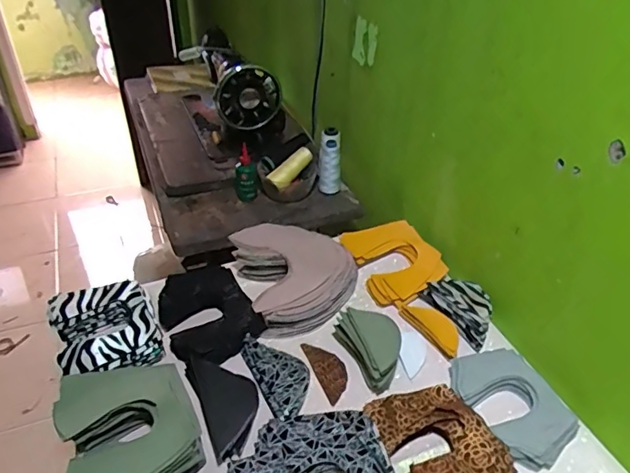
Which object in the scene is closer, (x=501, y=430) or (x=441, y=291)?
(x=501, y=430)

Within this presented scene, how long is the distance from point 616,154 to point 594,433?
0.350 metres

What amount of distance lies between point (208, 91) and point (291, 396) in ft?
3.197

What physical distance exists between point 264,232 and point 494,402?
0.427 meters

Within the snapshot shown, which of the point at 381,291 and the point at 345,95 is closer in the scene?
the point at 381,291

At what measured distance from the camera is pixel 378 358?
26.56 inches

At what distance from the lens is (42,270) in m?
2.074

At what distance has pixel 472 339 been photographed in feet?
2.463

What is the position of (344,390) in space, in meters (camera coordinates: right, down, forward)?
(0.040, 0.209, 0.692)

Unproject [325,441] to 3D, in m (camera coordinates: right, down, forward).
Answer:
(0.012, 0.243, 0.605)

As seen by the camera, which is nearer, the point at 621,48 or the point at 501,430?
the point at 621,48

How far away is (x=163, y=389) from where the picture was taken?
0.619 meters

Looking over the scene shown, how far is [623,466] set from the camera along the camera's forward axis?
0.603 m

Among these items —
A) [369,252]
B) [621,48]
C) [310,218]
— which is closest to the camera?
[621,48]

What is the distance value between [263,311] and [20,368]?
3.919ft

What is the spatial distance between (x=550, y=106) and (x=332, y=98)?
2.105 ft

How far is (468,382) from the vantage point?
68.1 centimetres

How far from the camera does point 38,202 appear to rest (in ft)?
7.529

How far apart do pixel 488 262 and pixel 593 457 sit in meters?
0.283

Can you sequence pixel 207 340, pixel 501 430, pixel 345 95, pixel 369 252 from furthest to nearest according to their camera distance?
pixel 345 95
pixel 369 252
pixel 207 340
pixel 501 430

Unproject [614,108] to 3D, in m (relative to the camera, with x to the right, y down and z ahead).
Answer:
(0.310, -0.133, 0.528)

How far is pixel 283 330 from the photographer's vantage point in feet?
2.500

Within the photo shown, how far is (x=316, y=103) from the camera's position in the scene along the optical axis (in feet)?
3.897
